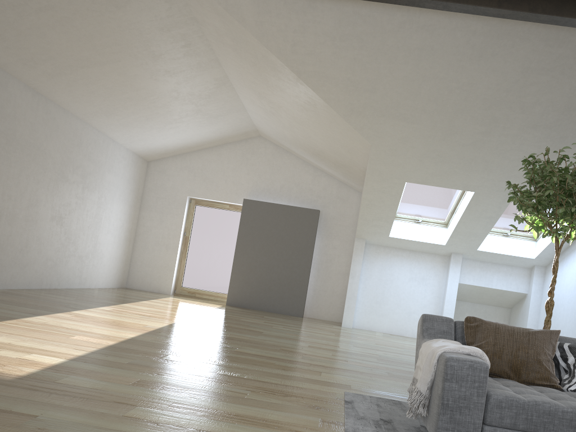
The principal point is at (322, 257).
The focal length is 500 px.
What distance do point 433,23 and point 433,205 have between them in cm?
413

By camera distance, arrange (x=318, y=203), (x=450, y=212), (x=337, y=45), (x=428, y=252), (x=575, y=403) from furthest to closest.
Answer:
(x=318, y=203) → (x=428, y=252) → (x=450, y=212) → (x=337, y=45) → (x=575, y=403)

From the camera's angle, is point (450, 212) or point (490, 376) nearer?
point (490, 376)

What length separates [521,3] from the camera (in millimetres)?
4516

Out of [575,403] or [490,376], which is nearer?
[575,403]

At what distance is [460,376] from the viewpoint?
226 centimetres

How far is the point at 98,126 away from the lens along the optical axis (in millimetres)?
8498

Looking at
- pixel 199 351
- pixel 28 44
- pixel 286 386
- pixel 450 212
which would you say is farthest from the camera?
pixel 450 212

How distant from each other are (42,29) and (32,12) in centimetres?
33

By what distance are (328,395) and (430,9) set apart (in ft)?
12.5

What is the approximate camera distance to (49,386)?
2.69 metres

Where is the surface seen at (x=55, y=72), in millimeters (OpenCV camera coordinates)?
(-3503, -2420, 6546)

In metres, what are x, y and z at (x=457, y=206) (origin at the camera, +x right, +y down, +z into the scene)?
(2.33, -0.89, 8.64)

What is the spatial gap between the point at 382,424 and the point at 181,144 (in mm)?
8618

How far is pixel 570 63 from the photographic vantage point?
520 cm

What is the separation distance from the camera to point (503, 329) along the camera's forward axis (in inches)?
115

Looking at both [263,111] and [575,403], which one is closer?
[575,403]

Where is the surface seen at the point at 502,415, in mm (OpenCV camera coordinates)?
(812, 715, 2252)

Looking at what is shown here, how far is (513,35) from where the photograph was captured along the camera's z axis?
501cm

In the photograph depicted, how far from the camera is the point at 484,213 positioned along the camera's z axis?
806 centimetres

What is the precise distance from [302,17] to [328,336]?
4281mm

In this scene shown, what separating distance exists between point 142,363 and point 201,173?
7.75m

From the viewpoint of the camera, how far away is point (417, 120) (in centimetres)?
635
